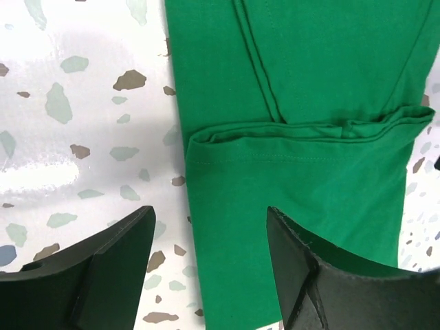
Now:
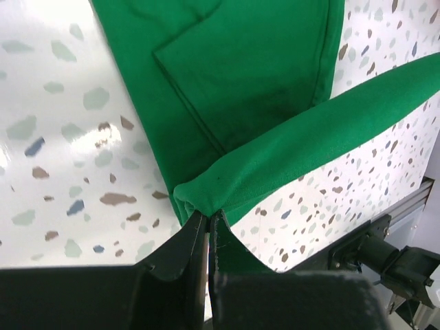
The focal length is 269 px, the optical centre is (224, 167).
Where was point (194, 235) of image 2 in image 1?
on the gripper
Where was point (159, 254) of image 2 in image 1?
on the gripper
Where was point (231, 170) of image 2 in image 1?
moved
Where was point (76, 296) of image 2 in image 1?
on the gripper
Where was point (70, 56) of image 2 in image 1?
[135, 197]
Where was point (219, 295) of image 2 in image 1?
on the gripper
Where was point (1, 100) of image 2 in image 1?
[69, 237]
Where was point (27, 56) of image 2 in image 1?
[97, 200]
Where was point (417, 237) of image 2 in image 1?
out of view
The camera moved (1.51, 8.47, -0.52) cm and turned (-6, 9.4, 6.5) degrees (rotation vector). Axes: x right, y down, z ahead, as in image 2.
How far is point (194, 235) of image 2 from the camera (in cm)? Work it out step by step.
Match in image 1: it moves with the camera, so can't triangulate
Depth ≈ 9.9 cm
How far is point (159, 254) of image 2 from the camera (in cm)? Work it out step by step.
Match in image 1: it moves with the camera, so can't triangulate
Depth ≈ 8.2 cm
